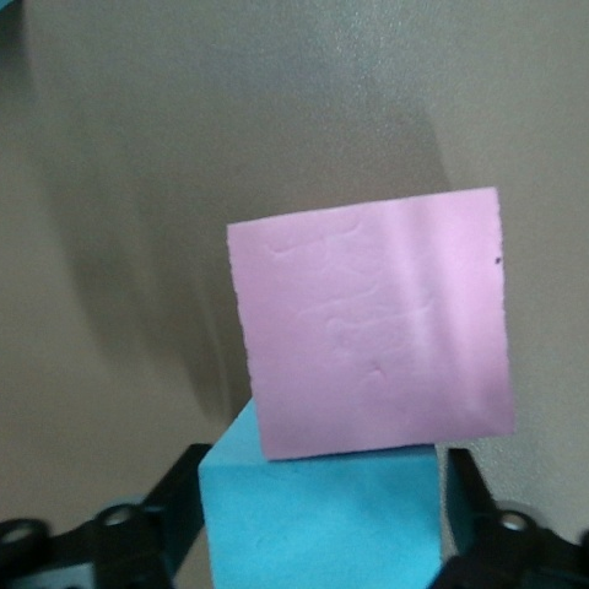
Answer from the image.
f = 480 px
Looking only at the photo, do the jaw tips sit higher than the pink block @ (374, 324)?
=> No.
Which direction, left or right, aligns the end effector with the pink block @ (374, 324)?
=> right
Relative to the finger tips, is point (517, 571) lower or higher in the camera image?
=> Lower.
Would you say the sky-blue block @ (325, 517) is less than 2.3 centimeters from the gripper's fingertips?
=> No.
